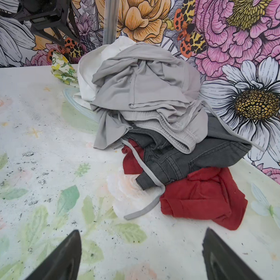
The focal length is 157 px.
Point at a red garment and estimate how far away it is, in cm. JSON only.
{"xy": [201, 196], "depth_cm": 28.9}
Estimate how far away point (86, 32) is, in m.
0.641
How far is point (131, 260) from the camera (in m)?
0.225
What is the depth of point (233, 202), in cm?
30.3
